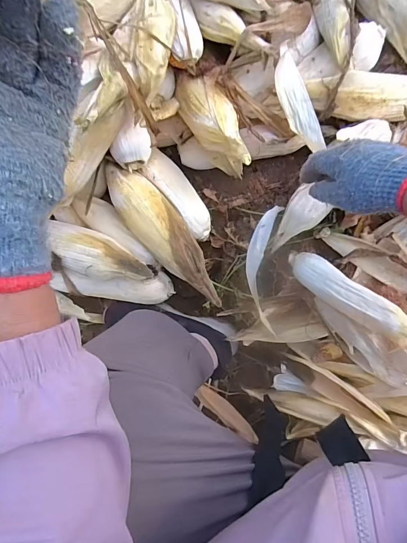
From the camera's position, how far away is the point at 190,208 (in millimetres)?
611

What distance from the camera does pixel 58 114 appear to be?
0.187m

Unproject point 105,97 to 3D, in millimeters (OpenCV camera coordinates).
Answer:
(-123, -220, 449)

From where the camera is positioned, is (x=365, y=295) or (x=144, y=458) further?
(x=365, y=295)

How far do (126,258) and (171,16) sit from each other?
1.149 feet

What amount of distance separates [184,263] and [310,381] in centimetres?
31.6

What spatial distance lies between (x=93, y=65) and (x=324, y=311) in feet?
1.685

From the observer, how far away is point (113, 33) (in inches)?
18.57

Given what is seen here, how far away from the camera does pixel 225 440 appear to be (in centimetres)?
35.7

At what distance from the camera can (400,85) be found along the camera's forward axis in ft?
1.799

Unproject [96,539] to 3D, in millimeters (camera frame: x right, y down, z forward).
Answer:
(-58, 144, 191)

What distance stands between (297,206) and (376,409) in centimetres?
37.6

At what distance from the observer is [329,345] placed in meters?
0.656

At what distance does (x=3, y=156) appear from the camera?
0.498ft

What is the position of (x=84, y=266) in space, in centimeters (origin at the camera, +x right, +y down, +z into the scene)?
(-19.8, -0.9, 58.7)

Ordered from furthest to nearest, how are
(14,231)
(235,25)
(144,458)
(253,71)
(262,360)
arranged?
(262,360), (253,71), (235,25), (144,458), (14,231)

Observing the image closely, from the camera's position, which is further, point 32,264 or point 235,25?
point 235,25

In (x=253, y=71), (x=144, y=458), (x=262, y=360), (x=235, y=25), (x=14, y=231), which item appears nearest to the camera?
(x=14, y=231)

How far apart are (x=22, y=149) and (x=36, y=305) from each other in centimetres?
7.1

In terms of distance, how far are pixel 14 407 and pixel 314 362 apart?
0.573m

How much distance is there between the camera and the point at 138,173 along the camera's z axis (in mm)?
576

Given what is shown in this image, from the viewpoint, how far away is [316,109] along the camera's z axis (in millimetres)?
562
